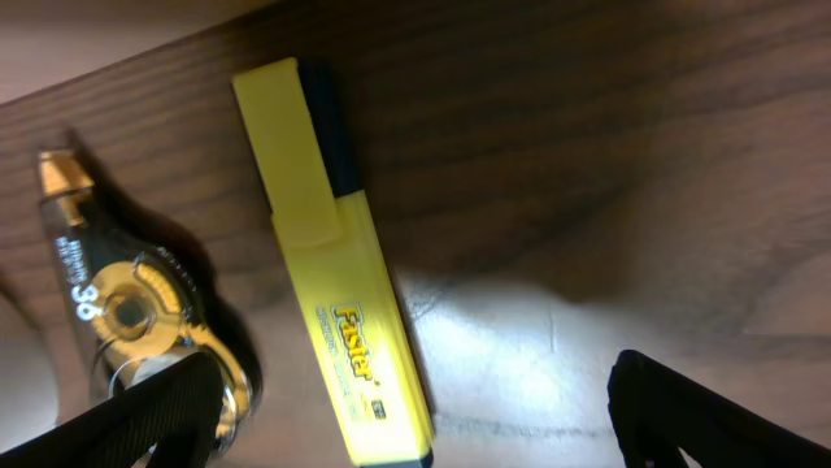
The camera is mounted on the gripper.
fingertips—the yellow highlighter at (x=321, y=219) distance? Round it.
0.04 metres

